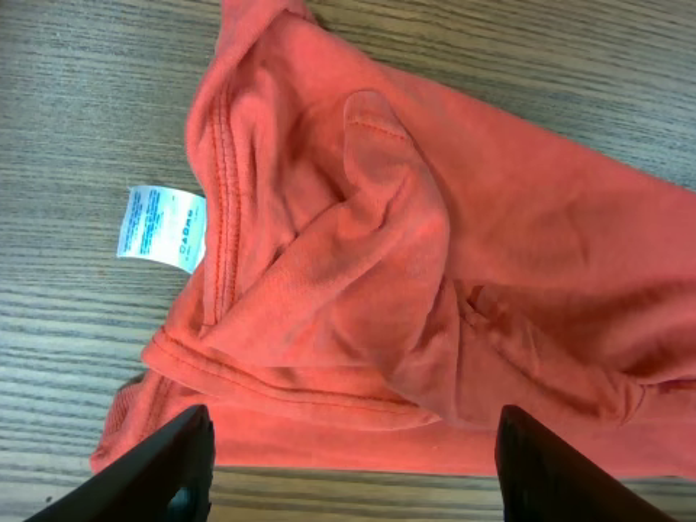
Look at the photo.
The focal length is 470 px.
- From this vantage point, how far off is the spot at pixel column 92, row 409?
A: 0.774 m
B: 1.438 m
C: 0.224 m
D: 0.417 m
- C
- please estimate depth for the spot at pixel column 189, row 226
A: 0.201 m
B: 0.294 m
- A
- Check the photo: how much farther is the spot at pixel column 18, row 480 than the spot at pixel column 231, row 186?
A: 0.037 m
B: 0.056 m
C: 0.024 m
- B
